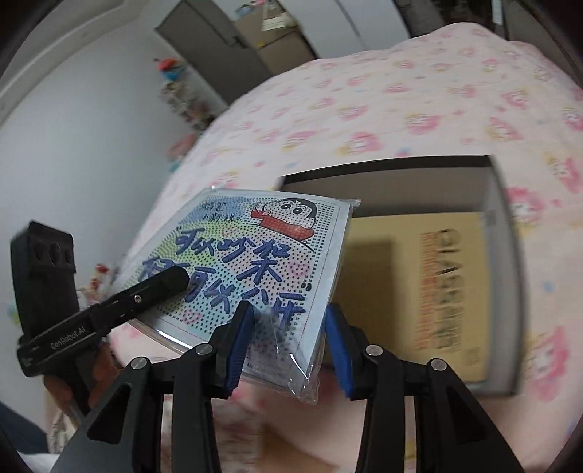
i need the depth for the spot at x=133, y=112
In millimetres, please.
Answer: Roughly 1547mm
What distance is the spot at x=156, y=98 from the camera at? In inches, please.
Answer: Roughly 66.8in
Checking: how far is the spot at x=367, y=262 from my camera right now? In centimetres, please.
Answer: Roughly 26.4cm
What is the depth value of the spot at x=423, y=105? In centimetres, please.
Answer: Roughly 37.9cm
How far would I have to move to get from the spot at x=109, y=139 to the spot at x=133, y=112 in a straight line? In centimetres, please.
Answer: Roughly 37.9cm
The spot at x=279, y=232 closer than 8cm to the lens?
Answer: No
